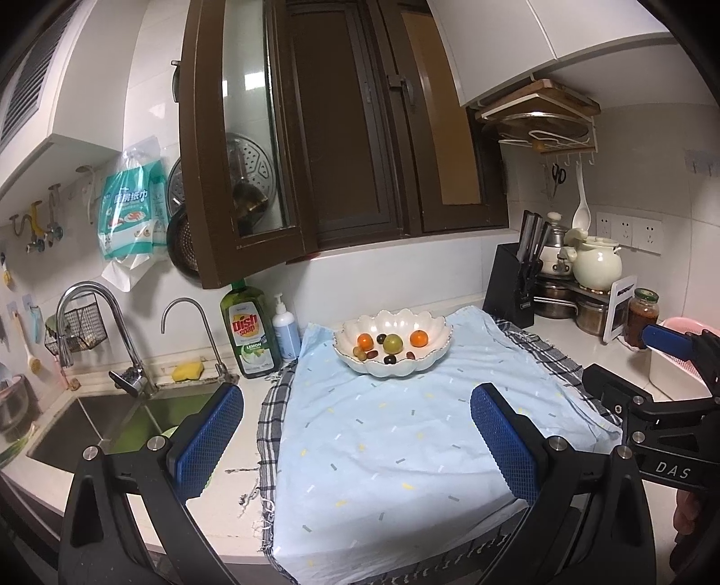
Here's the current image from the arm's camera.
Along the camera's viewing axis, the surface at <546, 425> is thirty-five centimetres out.
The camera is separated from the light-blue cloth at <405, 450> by thirty-nine centimetres.
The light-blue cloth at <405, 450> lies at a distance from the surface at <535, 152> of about ninety-five centimetres.
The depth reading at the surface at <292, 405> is fifty-three centimetres.
